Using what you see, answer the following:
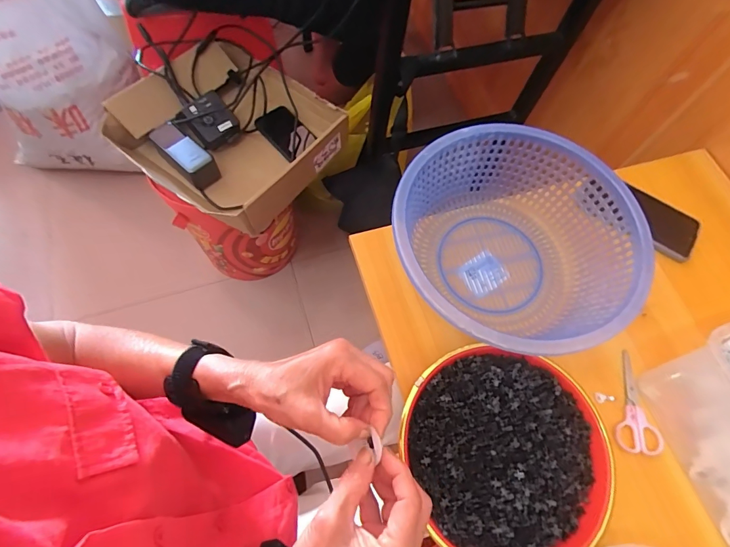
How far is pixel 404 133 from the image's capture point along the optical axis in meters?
0.765

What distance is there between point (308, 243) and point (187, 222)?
36.1 cm

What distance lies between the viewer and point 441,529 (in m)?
0.373

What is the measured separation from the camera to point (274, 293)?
3.363 feet

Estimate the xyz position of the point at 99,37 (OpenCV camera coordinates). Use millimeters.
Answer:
(-588, -524, 859)

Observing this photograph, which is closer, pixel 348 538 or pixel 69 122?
pixel 348 538

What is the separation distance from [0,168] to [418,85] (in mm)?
1243

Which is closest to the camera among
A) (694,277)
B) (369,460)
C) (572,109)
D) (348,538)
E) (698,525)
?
(348,538)

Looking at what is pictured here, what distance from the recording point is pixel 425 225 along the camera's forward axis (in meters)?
0.532

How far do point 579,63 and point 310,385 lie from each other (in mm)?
910

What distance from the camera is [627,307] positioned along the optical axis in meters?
0.387

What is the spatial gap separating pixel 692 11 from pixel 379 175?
575mm

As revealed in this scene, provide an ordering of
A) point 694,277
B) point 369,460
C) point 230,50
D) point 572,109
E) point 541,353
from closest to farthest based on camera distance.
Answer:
1. point 369,460
2. point 541,353
3. point 694,277
4. point 230,50
5. point 572,109

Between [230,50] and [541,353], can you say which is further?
[230,50]

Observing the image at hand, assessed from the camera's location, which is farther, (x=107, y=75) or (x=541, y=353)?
(x=107, y=75)

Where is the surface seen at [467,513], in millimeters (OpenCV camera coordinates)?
(102, 239, 386)

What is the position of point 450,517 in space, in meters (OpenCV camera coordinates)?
(0.083, 0.239, 0.379)

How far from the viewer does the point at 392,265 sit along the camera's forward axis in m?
0.500

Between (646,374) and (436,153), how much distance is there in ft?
1.184

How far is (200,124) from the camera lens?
27.10 inches

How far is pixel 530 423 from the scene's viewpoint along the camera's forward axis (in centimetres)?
41.7

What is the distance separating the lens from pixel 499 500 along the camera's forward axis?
1.289 feet

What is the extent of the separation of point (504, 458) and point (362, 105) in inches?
30.42
